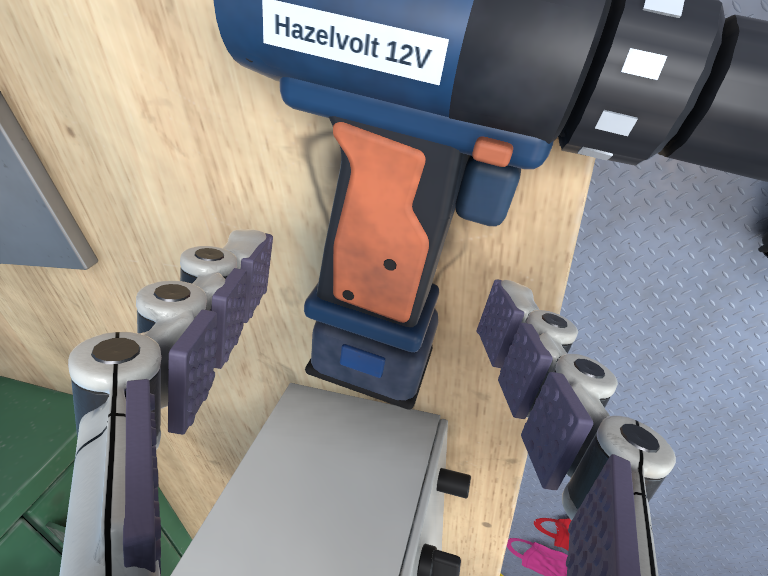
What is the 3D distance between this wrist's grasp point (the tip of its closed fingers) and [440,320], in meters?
0.11

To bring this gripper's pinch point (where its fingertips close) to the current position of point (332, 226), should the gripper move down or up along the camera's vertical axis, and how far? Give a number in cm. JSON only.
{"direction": "up", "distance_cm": 3.0}

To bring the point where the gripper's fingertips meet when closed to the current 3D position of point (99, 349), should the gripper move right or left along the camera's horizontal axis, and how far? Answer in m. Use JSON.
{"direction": "left", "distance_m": 0.051}

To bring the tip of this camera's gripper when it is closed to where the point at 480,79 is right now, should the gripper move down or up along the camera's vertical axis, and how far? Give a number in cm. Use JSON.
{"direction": "up", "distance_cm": 6.4}

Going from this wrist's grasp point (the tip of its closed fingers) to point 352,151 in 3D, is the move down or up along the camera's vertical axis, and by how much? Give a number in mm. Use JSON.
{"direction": "up", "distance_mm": 53}

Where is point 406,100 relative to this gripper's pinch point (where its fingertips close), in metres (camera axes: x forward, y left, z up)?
(-0.007, -0.008, 0.064)

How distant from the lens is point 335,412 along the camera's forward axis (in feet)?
0.99

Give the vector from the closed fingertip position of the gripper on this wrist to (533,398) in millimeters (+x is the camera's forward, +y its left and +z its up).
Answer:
(-24, -43, -25)

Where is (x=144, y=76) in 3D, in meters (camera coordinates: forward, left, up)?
(0.217, 0.114, 0.101)

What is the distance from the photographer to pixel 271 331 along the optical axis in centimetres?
30.0

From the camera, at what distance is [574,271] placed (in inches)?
47.34

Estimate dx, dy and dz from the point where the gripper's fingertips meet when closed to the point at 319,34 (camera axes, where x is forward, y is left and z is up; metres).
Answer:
(-0.017, 0.018, 0.079)

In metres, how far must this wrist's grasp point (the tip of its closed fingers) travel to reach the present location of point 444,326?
0.11

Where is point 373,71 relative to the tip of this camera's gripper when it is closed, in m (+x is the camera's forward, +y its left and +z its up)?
(-0.013, 0.002, 0.070)

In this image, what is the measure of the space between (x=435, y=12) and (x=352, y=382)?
16.6cm

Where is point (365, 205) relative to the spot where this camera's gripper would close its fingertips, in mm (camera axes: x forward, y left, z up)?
(22, 6, 36)

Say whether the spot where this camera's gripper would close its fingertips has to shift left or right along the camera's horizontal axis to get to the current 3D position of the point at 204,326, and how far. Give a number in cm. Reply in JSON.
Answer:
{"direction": "left", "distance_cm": 3.8}

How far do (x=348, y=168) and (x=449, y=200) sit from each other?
0.04m

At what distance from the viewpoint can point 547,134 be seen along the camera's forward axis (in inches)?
5.36

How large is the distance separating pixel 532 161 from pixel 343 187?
6.8 cm
